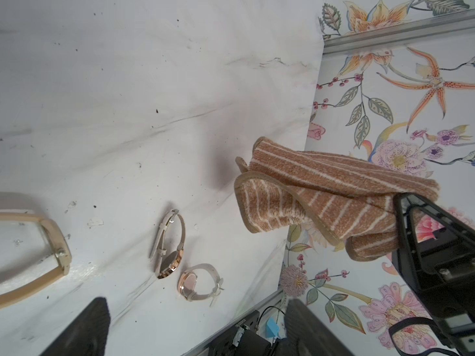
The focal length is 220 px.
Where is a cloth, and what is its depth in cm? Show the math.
Location: (335, 191)
Endpoints: (322, 234), (342, 155)
Size in the image = √((342 - 322)² + (234 - 155)²) = 81 px
Physical size ≈ 7.8 cm
Depth = focal length · physical size / size in the image = 220 · 7.8 / 81 = 21.2 cm
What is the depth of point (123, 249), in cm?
20.8
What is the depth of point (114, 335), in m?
0.085
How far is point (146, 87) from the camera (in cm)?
20.1
